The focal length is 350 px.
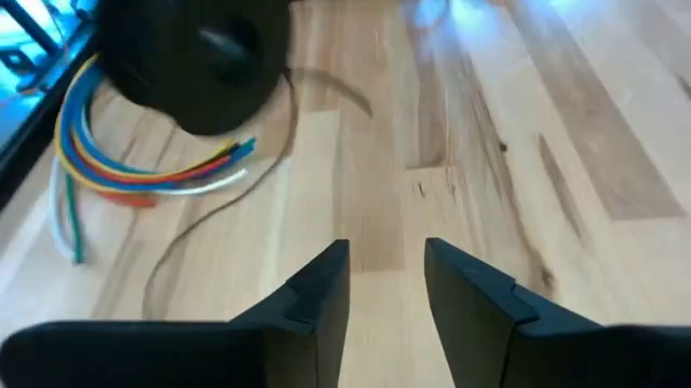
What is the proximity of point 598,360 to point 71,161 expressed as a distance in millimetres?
411

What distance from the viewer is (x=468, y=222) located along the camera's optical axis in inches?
9.32

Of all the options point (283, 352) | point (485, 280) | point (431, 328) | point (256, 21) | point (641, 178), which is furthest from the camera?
point (641, 178)

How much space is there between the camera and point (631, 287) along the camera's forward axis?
0.197m

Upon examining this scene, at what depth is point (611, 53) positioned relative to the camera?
0.310 m

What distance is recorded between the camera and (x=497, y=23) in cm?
36.4

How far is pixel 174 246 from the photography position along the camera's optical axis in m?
0.265

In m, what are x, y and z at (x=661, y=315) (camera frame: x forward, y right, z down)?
(0.187, 0.169, 0.064)

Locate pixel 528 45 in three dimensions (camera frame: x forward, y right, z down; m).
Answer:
(0.335, 0.174, -0.147)

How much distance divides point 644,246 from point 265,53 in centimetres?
24.0

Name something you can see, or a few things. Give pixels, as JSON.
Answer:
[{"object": "loose strand", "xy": [220, 208]}]

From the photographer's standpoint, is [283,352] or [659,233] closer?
[283,352]

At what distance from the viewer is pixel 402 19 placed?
395 millimetres

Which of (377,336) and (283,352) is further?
(377,336)

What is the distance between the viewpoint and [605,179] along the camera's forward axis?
0.784 ft

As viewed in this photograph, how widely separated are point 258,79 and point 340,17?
1.078ft

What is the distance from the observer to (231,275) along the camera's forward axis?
0.797 ft

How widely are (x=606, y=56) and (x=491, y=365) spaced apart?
13.97 inches
